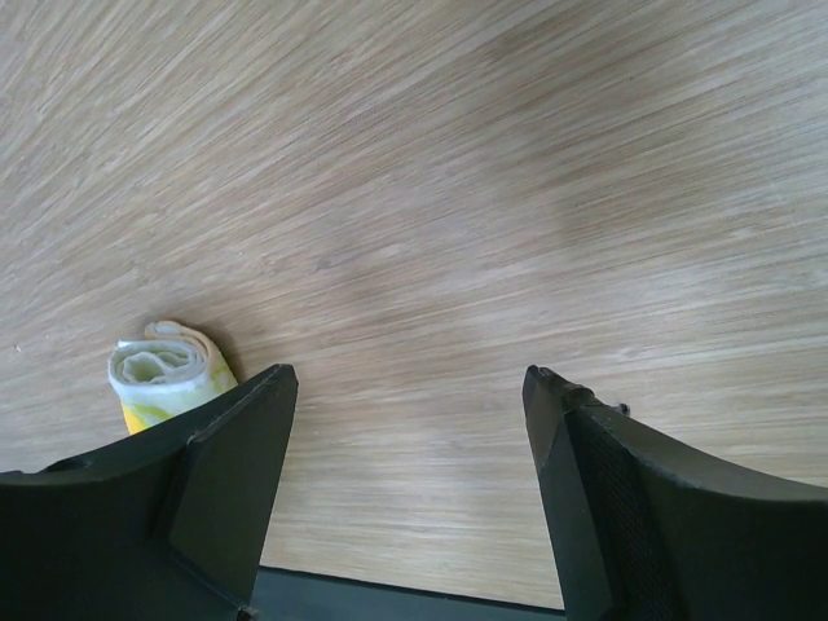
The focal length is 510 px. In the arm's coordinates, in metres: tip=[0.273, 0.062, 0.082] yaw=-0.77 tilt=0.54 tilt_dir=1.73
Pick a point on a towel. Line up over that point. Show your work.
Towel: pixel (168, 374)
Spot straight below the gripper: (486, 271)
Error right in the image ~ -0.157 m
Error up in the image ~ -0.080 m
Image right, in the arm's axes = (cos(yaw), sin(yaw)) = (cos(-0.77), sin(-0.77)) = (0.718, -0.696)
Image up, in the arm's axes = (-sin(yaw), cos(yaw)) = (0.696, 0.718)
Move = error right * image right + error up * image up = -0.157 * (0.718, -0.696) + (-0.080) * (0.696, 0.718) = (-0.168, 0.052) m
Target = tip + move = (0.273, 0.062) + (-0.168, 0.052) = (0.105, 0.114) m
Length of the move = sqrt((-0.168)**2 + 0.052**2) = 0.176 m
Lined up to begin with (within 0.02 m)? 0.176 >= 0.02, so no
